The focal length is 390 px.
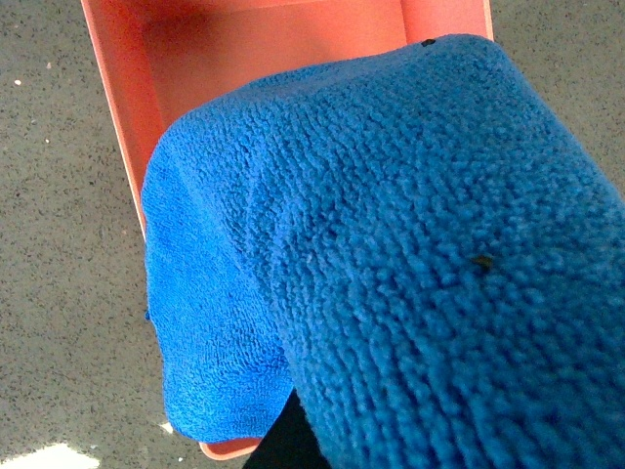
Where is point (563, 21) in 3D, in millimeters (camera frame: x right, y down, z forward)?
(252, -219, 387)

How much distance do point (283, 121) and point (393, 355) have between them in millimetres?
50

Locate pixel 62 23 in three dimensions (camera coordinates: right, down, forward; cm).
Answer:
(-19.2, -16.6, 29.7)

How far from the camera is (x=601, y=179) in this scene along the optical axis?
69 millimetres

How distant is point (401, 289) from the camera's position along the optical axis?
65 millimetres

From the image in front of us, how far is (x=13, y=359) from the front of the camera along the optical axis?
1.034 feet

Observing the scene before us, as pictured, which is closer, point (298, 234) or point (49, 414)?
point (298, 234)

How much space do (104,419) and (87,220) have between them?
174 mm

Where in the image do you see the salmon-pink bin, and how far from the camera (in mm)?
[112,88], 208 mm

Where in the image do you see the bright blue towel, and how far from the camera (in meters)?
[410,265], 0.066 meters

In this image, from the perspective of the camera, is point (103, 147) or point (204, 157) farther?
point (103, 147)

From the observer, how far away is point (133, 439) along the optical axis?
34.3cm

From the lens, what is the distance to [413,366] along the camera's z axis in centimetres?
6.0

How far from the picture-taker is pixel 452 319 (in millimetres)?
62

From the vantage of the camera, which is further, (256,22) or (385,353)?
(256,22)

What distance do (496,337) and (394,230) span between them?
0.076ft

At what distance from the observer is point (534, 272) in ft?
0.209

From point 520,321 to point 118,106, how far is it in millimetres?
222

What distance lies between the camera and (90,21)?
20.2 centimetres
